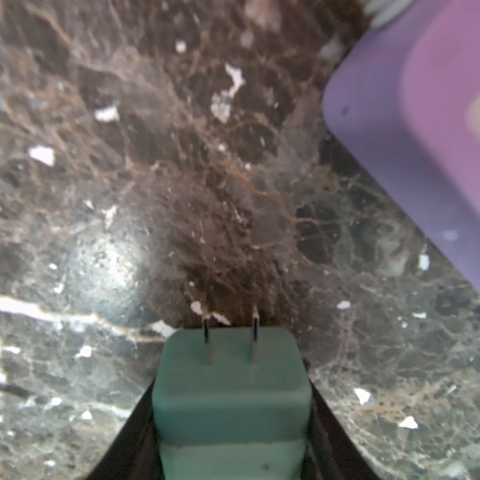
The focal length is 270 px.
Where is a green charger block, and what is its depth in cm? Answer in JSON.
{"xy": [231, 389], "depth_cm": 6.7}
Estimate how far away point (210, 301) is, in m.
0.09
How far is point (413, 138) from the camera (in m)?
0.05
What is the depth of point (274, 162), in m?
0.08
